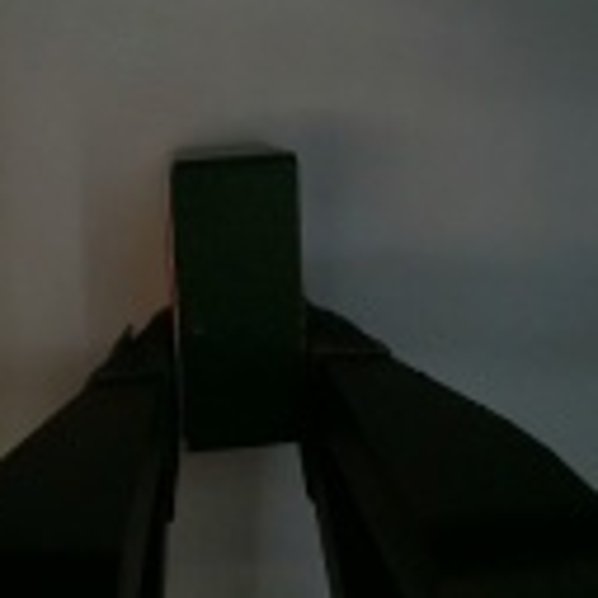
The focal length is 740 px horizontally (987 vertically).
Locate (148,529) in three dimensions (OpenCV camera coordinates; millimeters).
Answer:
(-21, 24, 101)

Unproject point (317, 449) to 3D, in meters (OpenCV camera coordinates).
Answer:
(0.003, 0.018, 0.123)

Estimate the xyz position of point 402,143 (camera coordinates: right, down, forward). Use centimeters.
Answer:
(2.1, -2.4, 15.5)

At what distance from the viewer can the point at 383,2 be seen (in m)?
0.150

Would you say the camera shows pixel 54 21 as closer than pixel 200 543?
Yes

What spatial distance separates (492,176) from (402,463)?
8.3 centimetres

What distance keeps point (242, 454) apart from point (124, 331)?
0.105ft

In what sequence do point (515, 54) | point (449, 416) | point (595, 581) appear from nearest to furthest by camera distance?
point (595, 581) < point (449, 416) < point (515, 54)

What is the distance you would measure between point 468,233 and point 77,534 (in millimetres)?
107

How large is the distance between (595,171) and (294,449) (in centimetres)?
7.8

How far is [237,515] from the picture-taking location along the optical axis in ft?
0.520

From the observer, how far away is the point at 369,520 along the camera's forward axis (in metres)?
0.100

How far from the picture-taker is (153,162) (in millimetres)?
145

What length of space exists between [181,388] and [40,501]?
3.9 centimetres

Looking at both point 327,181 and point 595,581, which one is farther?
point 327,181

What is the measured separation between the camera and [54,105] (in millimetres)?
140

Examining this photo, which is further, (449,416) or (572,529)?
(449,416)

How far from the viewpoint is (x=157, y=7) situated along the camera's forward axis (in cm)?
14.1

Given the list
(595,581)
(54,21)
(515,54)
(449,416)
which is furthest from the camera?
(515,54)

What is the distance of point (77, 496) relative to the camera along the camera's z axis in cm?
8.2

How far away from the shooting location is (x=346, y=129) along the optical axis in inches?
6.00

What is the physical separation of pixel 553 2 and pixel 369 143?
0.044m

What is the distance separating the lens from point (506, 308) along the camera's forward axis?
16.5 centimetres
